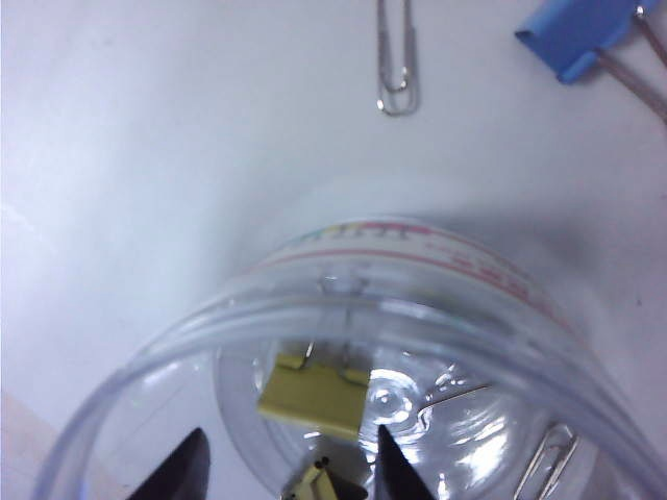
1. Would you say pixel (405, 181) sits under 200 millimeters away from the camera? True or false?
true
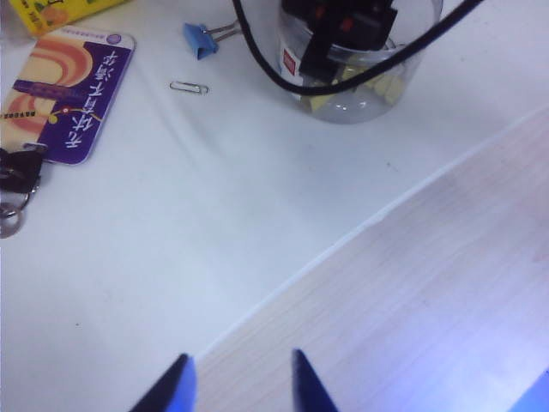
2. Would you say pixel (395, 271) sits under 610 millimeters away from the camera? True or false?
true
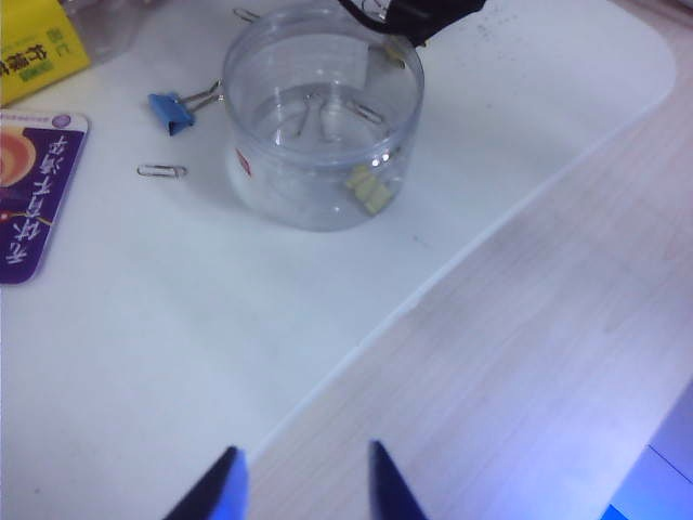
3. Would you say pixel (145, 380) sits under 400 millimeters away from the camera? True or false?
true
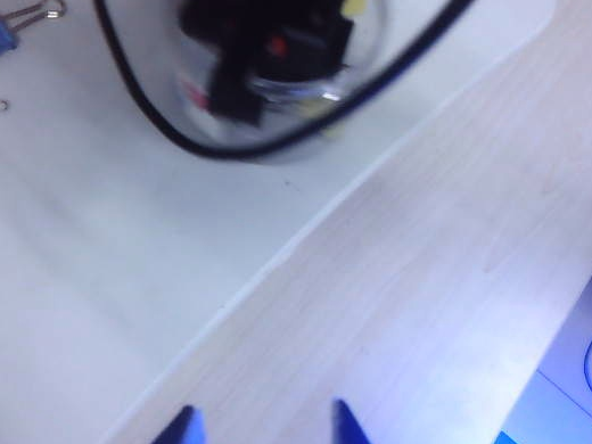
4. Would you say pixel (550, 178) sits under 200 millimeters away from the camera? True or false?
false
